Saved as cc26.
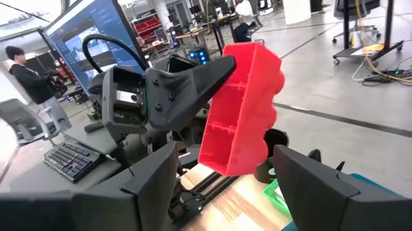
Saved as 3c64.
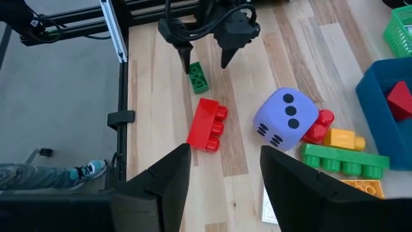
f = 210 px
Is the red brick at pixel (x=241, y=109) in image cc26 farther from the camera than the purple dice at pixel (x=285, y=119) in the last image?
No
